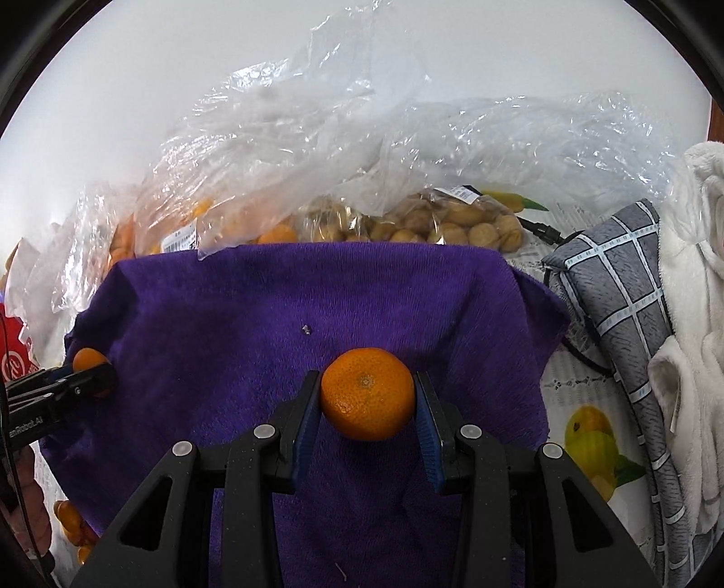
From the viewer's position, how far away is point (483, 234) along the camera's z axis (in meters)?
0.170

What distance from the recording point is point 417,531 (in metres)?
0.088

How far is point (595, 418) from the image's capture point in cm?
10.9

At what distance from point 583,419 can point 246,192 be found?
26.1cm

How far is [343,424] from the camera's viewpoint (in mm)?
97

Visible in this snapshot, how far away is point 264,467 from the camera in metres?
0.063

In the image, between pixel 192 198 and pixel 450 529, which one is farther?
pixel 192 198

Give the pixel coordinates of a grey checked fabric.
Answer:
[624, 293]

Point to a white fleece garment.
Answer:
[696, 316]

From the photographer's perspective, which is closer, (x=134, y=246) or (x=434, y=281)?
(x=434, y=281)

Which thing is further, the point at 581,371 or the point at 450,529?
the point at 581,371

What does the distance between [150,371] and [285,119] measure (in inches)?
8.22

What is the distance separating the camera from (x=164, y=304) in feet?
0.609

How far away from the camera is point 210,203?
18.5cm

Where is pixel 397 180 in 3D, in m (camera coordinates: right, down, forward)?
(0.015, -0.065, 0.132)

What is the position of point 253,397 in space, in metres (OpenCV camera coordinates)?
(-0.062, 0.048, 0.137)

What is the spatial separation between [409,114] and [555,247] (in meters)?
0.143

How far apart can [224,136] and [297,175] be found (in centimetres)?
9.1

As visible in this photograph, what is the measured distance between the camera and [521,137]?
0.339 feet
